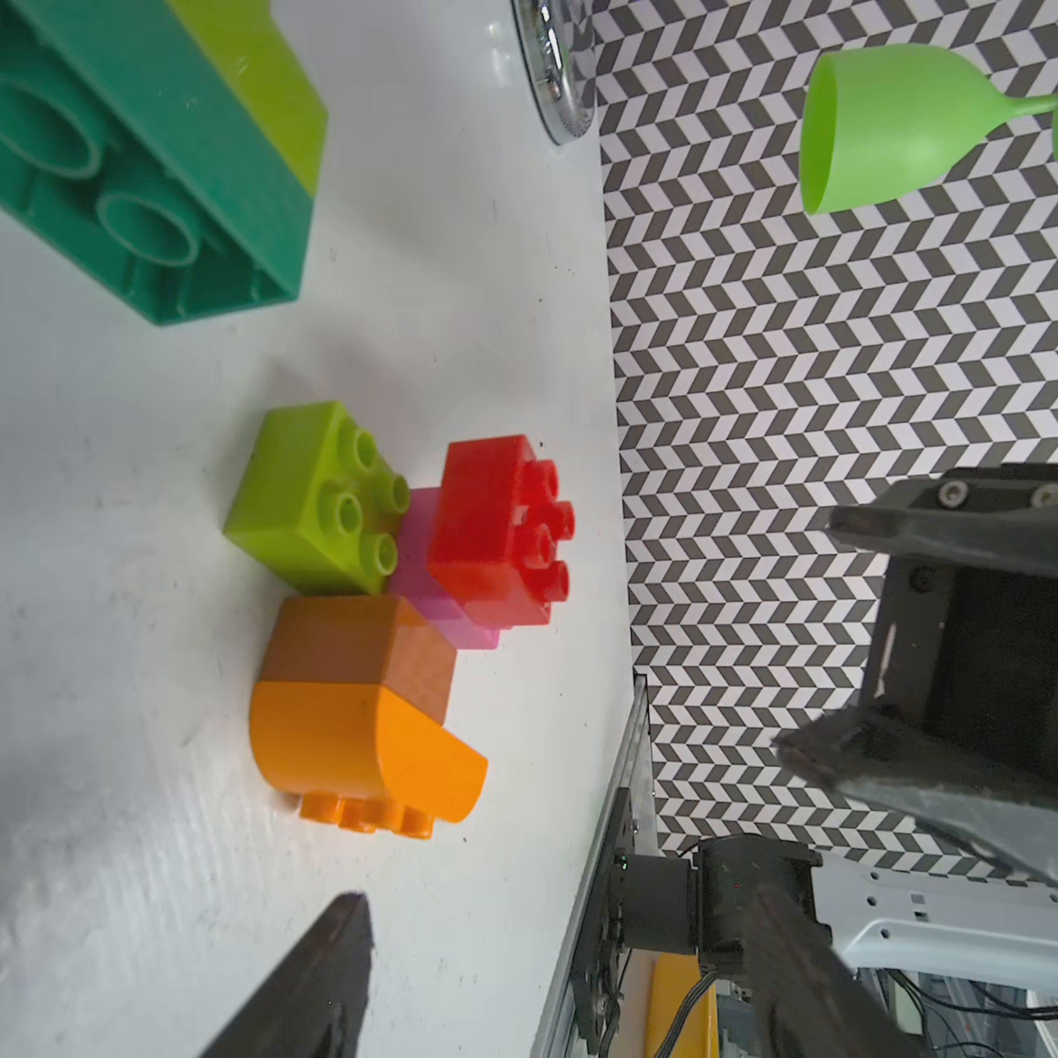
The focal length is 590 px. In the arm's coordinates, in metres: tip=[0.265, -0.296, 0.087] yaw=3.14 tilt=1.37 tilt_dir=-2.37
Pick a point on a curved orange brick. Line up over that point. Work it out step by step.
Curved orange brick: at (346, 747)
Going straight down, the gripper lands at: (197, 879)
Error right in the picture ≈ 0.014 m
Error up in the picture ≈ 0.023 m
Picture right, in the arm's axes = (cos(yaw), sin(yaw)) = (cos(3.14), sin(3.14)) = (-1.000, 0.002)
Picture up, in the arm's axes = (-sin(yaw), cos(yaw)) = (-0.002, -1.000)
Move = error right × picture right + error up × picture up = 0.014 × (-1.000, 0.002) + 0.023 × (-0.002, -1.000) = (-0.014, -0.023) m
New position = tip + move = (0.265, -0.296) + (-0.014, -0.023) = (0.251, -0.319) m
Length of the move = √((-0.014)² + (-0.023)²) = 0.027 m
Lined up to begin with (within 0.02 m)? 0.027 ≥ 0.02, so no
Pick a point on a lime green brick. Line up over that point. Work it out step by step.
Lime green brick: at (323, 497)
Going straight down, the gripper lands at: (197, 879)
Error right in the picture ≈ 0.000 m
Error up in the picture ≈ 0.071 m
Picture right, in the arm's axes = (cos(yaw), sin(yaw)) = (cos(3.14), sin(3.14)) = (-1.000, 0.002)
Picture up, in the arm's axes = (-sin(yaw), cos(yaw)) = (-0.002, -1.000)
Move = error right × picture right + error up × picture up = 0.000 × (-1.000, 0.002) + 0.071 × (-0.002, -1.000) = (0.000, -0.071) m
New position = tip + move = (0.265, -0.296) + (0.000, -0.071) = (0.265, -0.367) m
Length of the move = √(0.000² + (-0.071)²) = 0.071 m
Lined up to begin with (within 0.02 m)? 0.071 ≥ 0.02, so no
